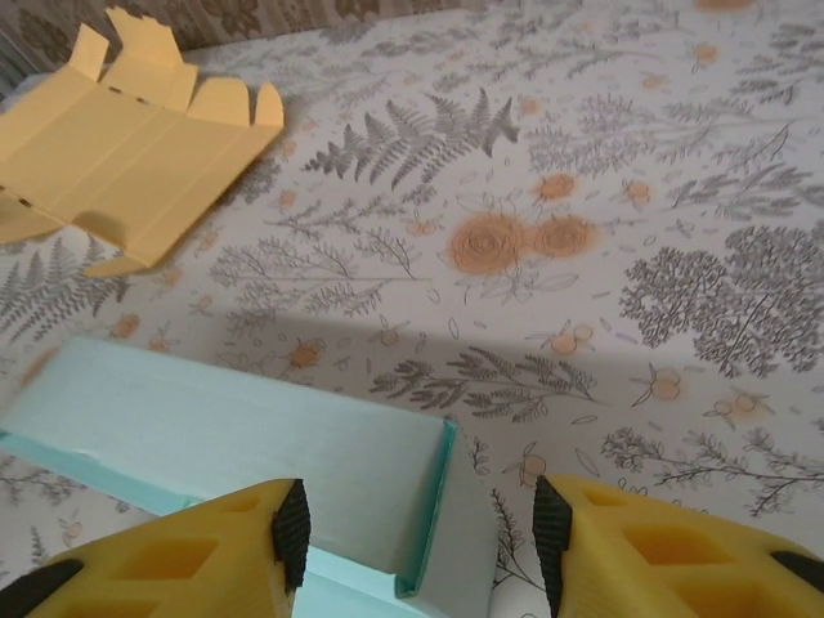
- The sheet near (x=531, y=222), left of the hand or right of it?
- Right
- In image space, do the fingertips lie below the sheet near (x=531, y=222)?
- Yes
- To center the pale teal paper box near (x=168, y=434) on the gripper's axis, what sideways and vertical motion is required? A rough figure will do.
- Left: 73 mm; down: 23 mm
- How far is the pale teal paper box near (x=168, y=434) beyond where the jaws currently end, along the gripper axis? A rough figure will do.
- 48 mm
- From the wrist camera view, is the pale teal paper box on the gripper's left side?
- Yes
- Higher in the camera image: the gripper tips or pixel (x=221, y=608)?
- The gripper tips
